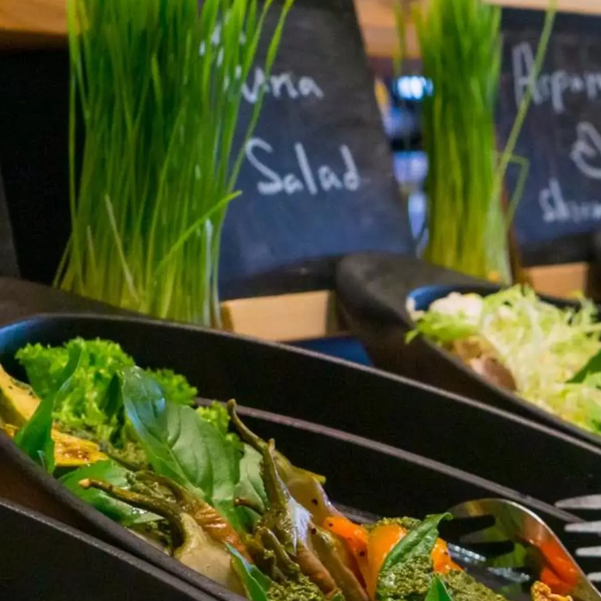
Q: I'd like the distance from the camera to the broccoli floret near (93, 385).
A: 80.4 centimetres.
